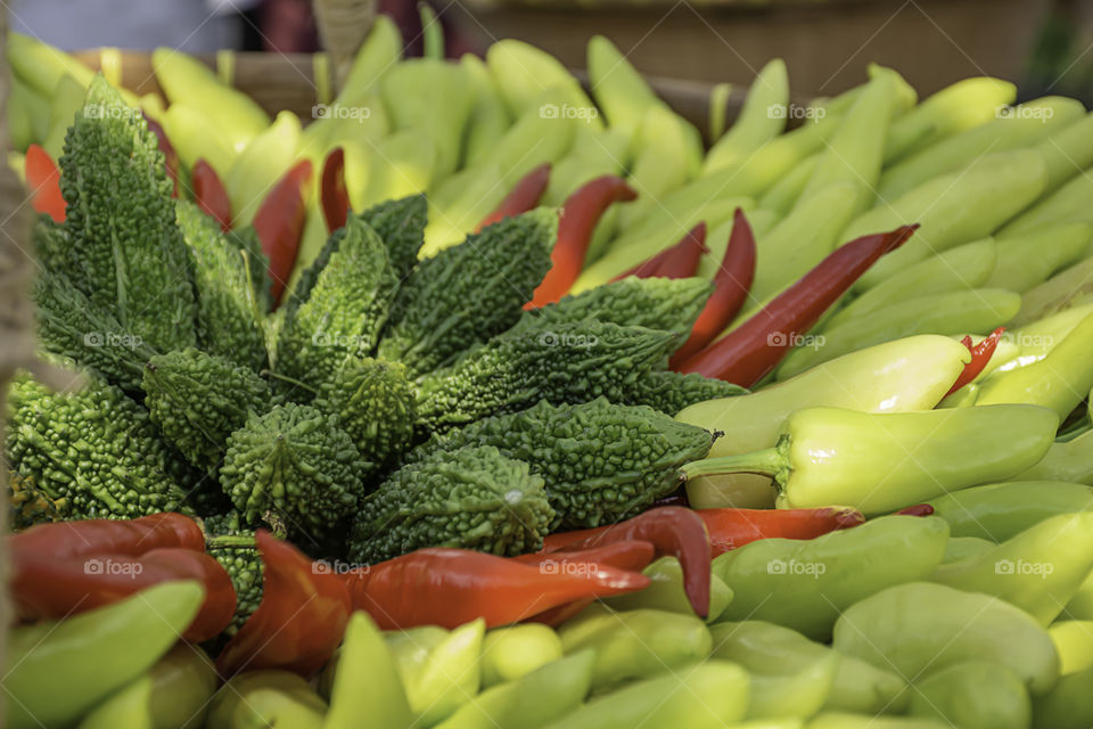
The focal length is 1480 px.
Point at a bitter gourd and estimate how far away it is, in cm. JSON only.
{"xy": [586, 455], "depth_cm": 52.3}
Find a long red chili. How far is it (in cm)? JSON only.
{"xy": [476, 589], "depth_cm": 47.8}
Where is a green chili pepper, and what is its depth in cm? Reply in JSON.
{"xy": [892, 453], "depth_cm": 55.3}
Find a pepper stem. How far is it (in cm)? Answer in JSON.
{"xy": [737, 465], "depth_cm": 56.0}
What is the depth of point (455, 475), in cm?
50.2
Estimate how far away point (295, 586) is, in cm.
46.5
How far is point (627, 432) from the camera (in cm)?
52.1
